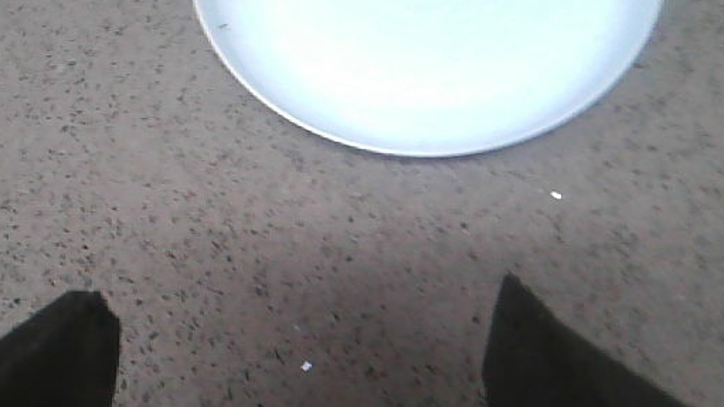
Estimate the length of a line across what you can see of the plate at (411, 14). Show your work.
Actual span ≈ 17.2 cm
Edges: (199, 16), (656, 16)
Span in pixels = 656 - 199 = 457 px
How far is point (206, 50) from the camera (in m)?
0.294
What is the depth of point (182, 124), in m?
0.281
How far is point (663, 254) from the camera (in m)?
0.243
